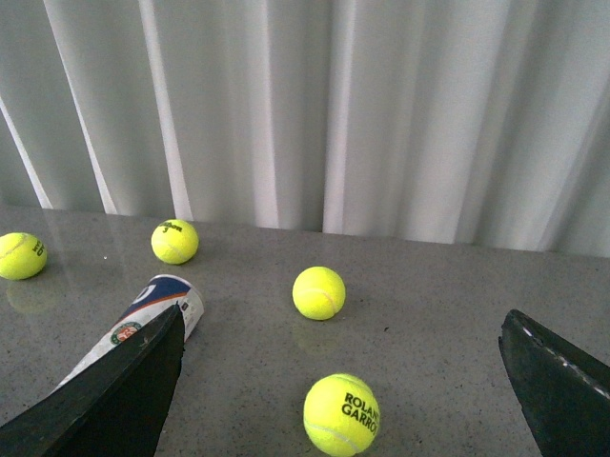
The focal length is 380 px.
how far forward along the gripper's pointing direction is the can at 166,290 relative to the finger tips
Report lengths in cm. 25.6 cm.
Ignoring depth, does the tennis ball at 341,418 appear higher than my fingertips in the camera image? No.
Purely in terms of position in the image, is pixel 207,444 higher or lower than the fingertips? Lower.
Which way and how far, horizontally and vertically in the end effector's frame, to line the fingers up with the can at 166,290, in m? 0.164 m left, 0.197 m down.
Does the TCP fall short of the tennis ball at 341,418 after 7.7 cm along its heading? Yes.
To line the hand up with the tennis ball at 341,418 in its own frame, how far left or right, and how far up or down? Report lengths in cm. 2.1 cm right, 21.4 cm down.
